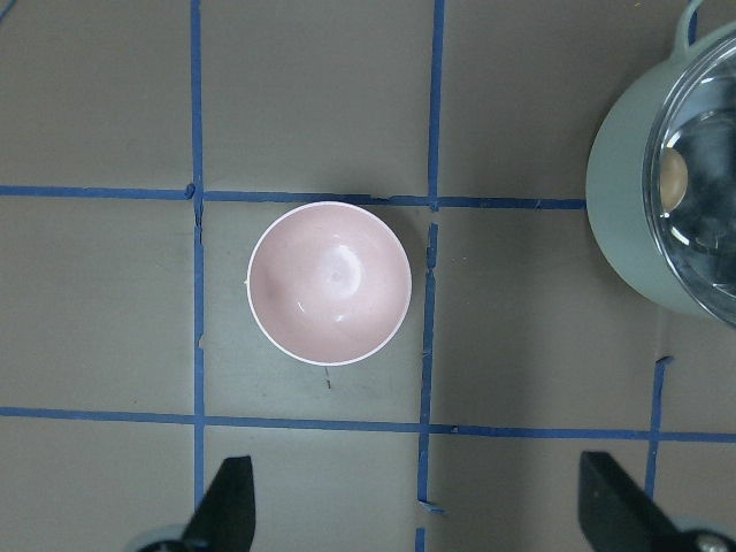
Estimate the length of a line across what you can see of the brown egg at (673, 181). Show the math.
Real size ~ 5.5 cm
Opposite edges: (673, 148), (673, 209)
Apparent size = 209 - 148 = 61 px
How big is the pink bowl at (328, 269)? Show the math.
Real size ~ 14.8 cm
Opposite edges: (247, 283), (411, 283)
Apparent size = 411 - 247 = 164 px
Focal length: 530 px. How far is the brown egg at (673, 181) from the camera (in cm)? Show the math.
Distance = focal length * real size / apparent size = 530 * 5.5 / 61 = 47.8 cm
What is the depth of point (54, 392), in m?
0.57
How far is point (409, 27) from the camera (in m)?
0.52
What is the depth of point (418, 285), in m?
0.55
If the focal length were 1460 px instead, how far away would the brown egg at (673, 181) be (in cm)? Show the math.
Distance = focal length * real size / apparent size = 1460 * 5.5 / 61 = 131.6 cm
